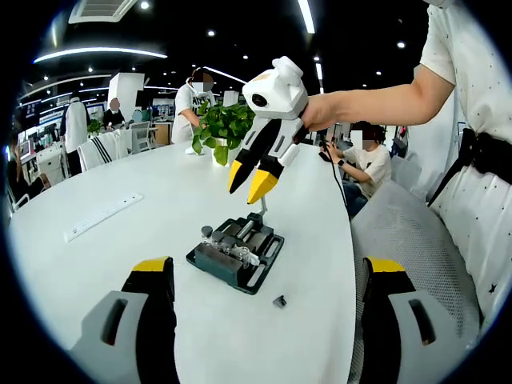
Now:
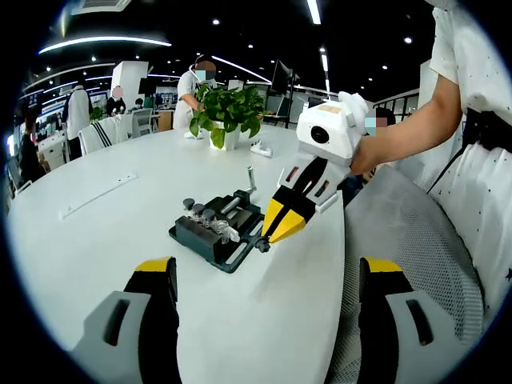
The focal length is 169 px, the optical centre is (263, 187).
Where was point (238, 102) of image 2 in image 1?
[240, 118]
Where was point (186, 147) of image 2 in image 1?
[189, 164]
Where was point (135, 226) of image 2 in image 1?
[149, 252]
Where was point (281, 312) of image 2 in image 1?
[303, 326]
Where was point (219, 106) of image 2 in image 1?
[221, 122]
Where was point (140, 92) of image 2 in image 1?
[137, 104]
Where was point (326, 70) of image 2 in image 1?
[320, 78]
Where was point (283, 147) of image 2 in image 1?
hidden
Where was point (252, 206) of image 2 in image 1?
[265, 228]
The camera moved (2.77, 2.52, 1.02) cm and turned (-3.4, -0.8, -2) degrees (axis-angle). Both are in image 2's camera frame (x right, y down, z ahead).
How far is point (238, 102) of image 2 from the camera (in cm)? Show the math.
Match in image 1: (240, 118)
Lens distortion: too large to triangulate
Depth by eye ≈ 63.7 cm
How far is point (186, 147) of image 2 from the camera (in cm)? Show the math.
Match in image 1: (189, 164)
Lens distortion: too large to triangulate
Depth by eye ≈ 71.3 cm
